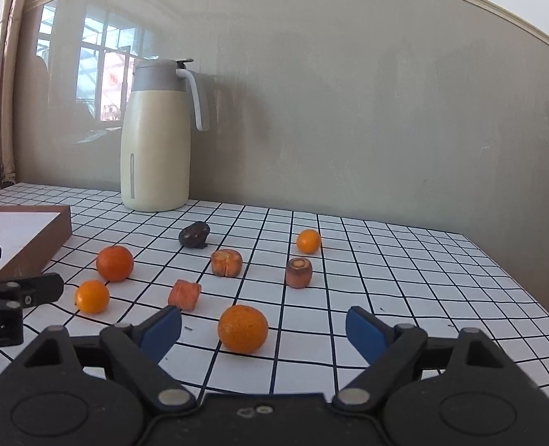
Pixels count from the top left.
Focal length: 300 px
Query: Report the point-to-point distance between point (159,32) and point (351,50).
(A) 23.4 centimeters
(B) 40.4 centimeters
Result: B
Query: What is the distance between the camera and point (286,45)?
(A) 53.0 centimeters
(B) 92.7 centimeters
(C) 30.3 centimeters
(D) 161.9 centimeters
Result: A
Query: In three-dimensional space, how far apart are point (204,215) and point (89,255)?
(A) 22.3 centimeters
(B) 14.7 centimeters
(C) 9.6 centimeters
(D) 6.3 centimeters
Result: A
